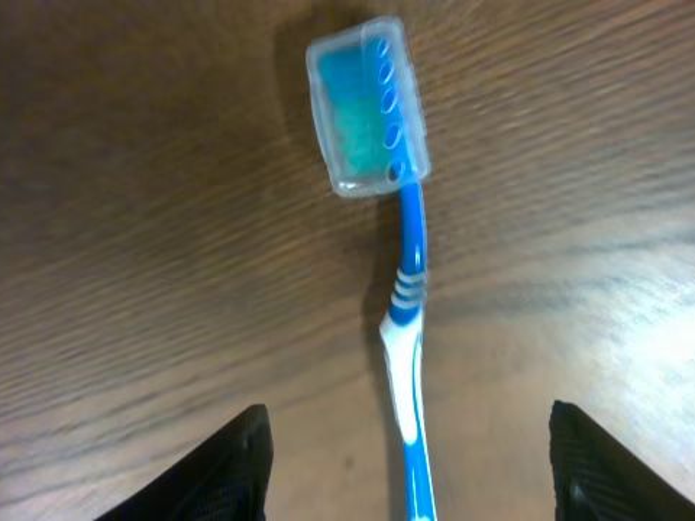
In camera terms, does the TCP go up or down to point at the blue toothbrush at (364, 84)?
up
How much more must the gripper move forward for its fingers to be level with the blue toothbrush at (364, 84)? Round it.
4 cm
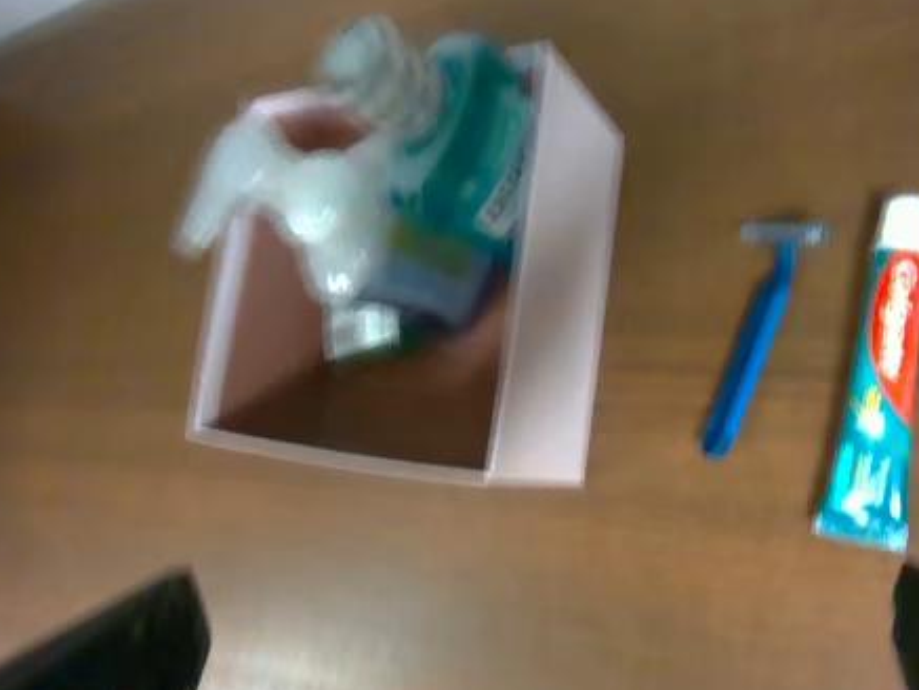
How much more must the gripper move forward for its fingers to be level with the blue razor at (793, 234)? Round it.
25 cm
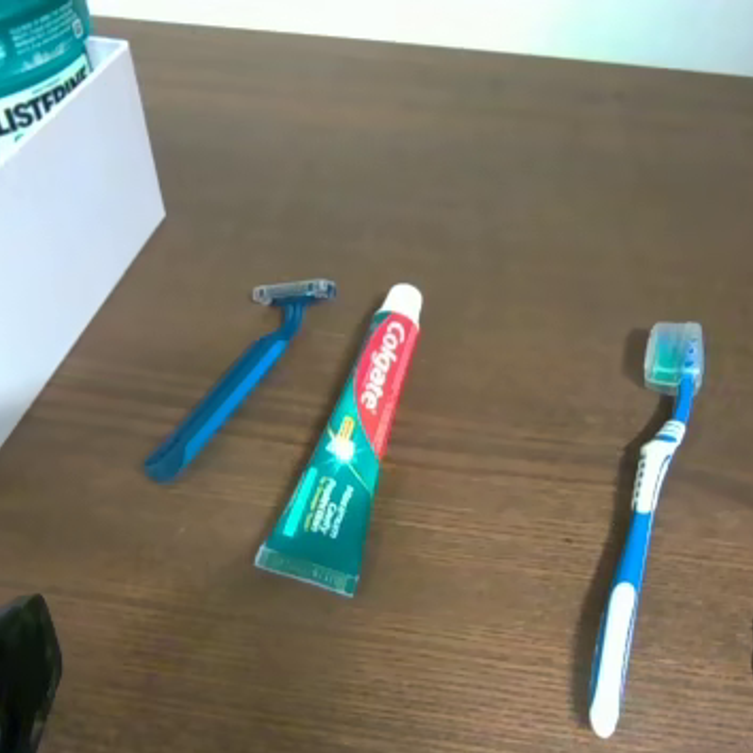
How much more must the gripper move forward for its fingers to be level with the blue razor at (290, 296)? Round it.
25 cm
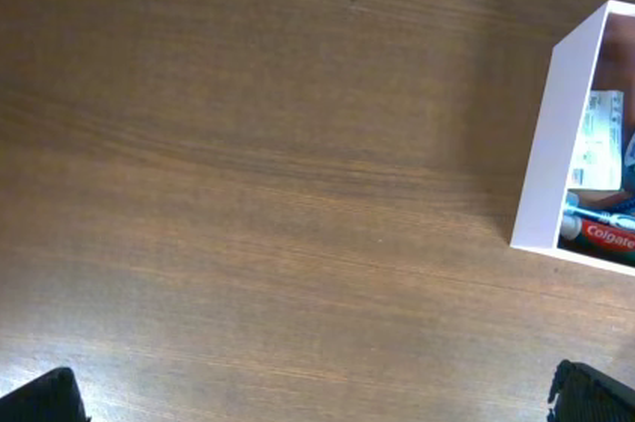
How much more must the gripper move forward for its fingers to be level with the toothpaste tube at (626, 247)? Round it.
31 cm
